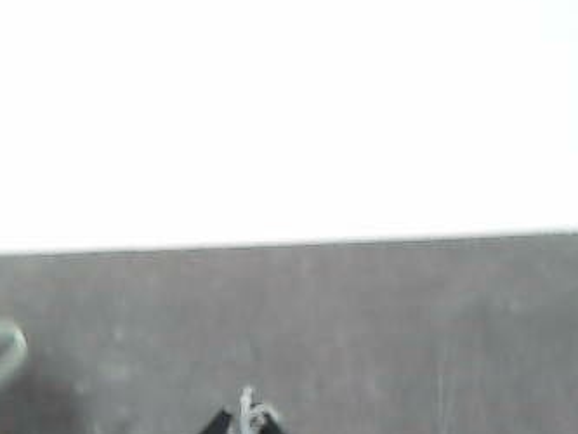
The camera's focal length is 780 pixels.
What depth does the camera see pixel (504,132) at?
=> 81.9 cm
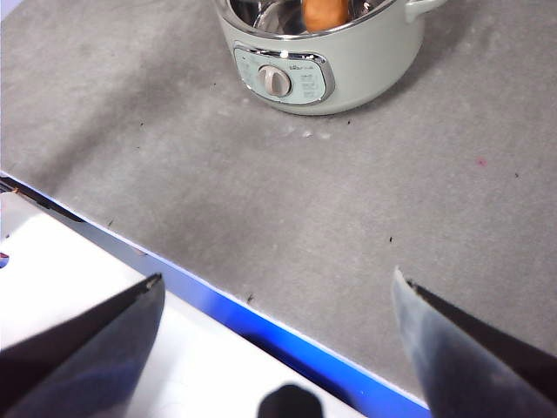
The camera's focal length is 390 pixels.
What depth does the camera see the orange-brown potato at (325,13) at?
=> 46.8 cm
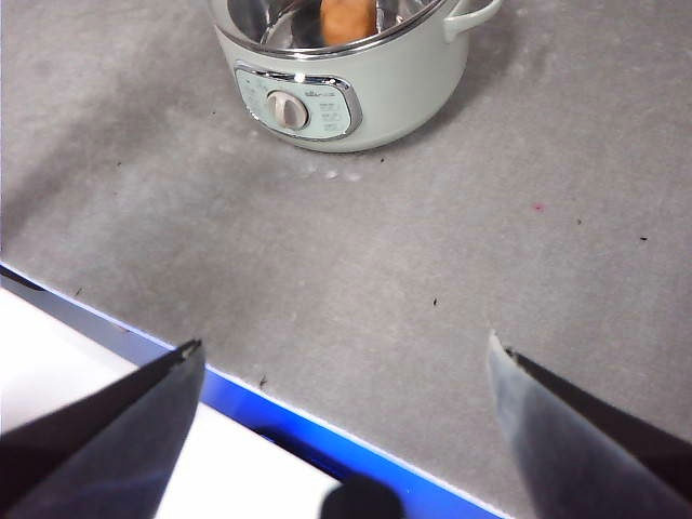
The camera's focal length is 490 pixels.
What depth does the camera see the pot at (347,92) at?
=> 41.2 cm
